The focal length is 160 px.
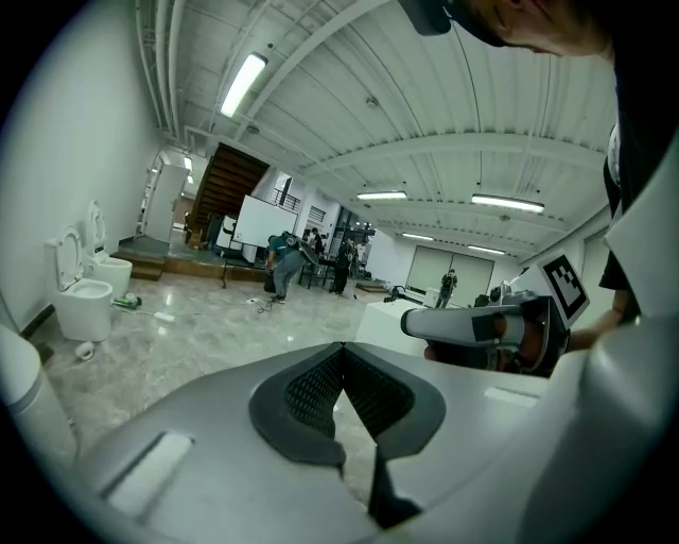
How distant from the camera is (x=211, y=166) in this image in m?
2.75

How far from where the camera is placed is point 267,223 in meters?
2.98

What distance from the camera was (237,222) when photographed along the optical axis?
2.58 m

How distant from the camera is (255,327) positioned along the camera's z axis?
1739mm

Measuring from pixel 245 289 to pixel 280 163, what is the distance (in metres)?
2.71

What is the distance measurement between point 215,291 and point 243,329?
1.10 m

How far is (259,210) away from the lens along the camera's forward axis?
279.7cm

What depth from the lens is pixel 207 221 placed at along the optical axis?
3.27 m

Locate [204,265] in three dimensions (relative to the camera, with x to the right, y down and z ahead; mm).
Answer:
(-2499, -58, 2408)

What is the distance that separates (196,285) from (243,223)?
1364 millimetres

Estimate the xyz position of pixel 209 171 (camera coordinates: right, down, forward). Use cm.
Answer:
(-307.8, -226.7, 278.1)

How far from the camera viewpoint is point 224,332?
145.3cm

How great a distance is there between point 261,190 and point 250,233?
1.38 meters

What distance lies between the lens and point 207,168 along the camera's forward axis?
9.090 ft

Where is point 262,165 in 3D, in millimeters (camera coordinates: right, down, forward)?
(-1986, -2614, 3415)

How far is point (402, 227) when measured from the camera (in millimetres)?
4638

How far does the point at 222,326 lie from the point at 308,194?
129.33 inches
